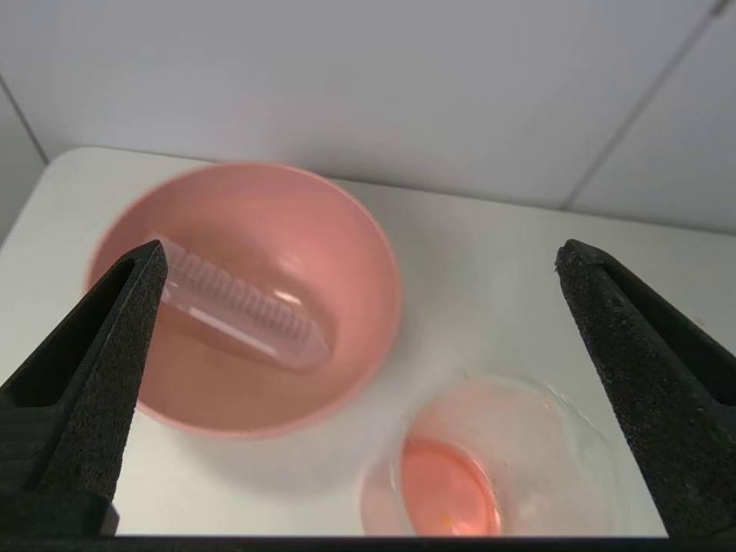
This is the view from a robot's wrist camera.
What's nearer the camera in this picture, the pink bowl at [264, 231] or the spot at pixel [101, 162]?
The pink bowl at [264, 231].

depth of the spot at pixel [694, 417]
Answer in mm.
Approx. 78 mm.

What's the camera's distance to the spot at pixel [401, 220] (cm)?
Approx. 36.0 cm.

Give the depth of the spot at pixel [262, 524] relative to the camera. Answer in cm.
Approx. 25.1 cm.

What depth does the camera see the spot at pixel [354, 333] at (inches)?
Approx. 10.9 in.

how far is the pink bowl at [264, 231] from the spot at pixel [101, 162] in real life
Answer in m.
Approx. 0.156 m.

